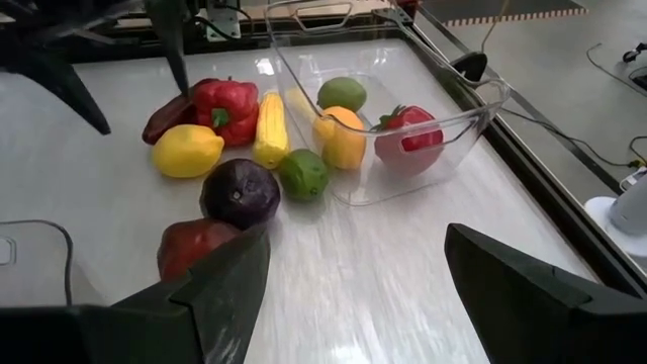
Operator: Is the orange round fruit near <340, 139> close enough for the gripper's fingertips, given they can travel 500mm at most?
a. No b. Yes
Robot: b.
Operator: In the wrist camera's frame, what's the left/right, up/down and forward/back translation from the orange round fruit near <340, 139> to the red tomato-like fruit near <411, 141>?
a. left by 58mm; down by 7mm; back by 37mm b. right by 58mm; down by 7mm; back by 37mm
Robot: b.
